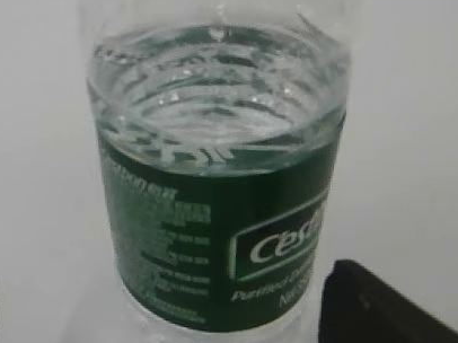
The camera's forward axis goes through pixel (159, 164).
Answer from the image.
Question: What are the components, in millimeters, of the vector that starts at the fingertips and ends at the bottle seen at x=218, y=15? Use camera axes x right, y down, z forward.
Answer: (39, -120, 230)

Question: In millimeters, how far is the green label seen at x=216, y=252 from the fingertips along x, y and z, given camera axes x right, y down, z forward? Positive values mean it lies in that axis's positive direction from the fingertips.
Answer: (15, -5, 11)

